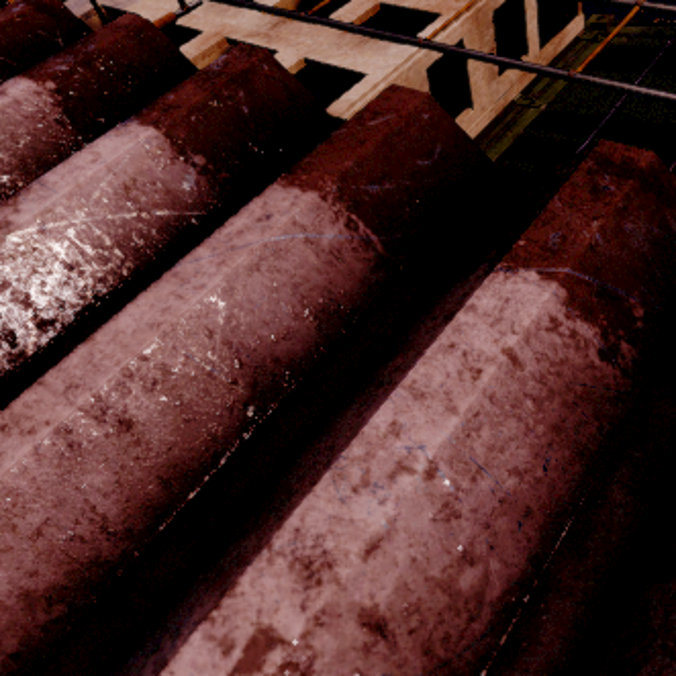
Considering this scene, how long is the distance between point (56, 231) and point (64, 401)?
0.49m

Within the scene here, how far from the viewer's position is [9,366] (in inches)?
53.4

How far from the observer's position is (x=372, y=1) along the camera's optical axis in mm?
22902

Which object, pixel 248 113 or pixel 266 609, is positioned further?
pixel 248 113

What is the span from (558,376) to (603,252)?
225mm

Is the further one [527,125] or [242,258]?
[527,125]

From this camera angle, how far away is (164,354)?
1.10 meters

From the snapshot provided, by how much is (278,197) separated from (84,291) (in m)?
0.45

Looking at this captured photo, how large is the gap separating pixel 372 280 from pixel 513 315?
1.18 ft

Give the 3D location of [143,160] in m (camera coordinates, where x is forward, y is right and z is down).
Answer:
(1.49, -0.40, -0.39)

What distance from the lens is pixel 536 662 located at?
0.78 m

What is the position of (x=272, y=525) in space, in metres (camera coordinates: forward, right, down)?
(0.86, -0.07, 0.23)

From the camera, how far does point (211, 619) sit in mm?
791

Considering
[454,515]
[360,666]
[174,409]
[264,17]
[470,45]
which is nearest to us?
[360,666]

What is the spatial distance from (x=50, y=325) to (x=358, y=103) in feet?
63.0

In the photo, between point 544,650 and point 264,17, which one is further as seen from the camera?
point 264,17

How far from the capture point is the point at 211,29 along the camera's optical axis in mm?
24472

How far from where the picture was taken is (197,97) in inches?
61.2

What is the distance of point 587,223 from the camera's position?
0.98 metres

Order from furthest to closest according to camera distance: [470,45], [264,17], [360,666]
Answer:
[264,17]
[470,45]
[360,666]

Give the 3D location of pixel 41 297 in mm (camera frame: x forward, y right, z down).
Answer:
(1392, -552, -87)

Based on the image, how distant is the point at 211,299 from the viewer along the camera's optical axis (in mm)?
1133

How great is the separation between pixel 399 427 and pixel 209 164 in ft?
3.00
